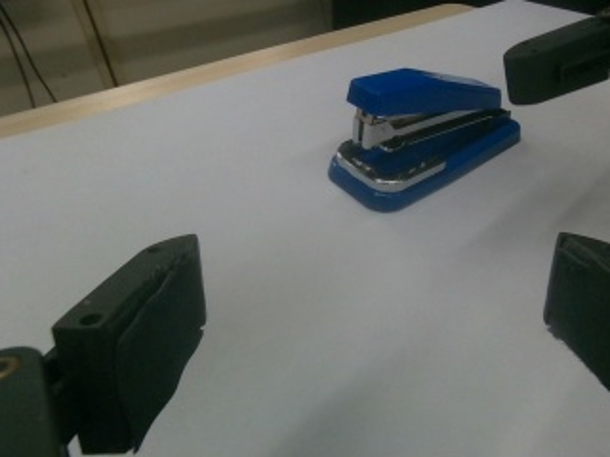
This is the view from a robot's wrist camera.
Operator: How much distance separates the camera from the point at (387, 343)?
Robot: Roughly 0.165 m.
Operator: How far off is the point at (393, 416) from whoever took this picture?
Robot: 0.144 m or so.
Operator: distance from camera to the point at (330, 273)?
Robot: It's roughly 0.195 m from the lens.
Operator: what's the gap in depth from the point at (551, 301) to the point at (16, 139)
Robot: My estimate is 0.218 m.
Operator: Tell me the distance between the point at (330, 273) and the point at (551, 301).
Robot: Looks like 0.116 m.
Operator: closer to camera: the point at (122, 349) or the point at (243, 130)?
Robot: The point at (122, 349) is nearer.
Operator: Find the distance between the point at (393, 416) and the point at (387, 343).
Robot: ~0.029 m
Operator: Quick check: how far is the point at (16, 139) from the point at (122, 349)?
Robot: The distance is about 0.307 m.
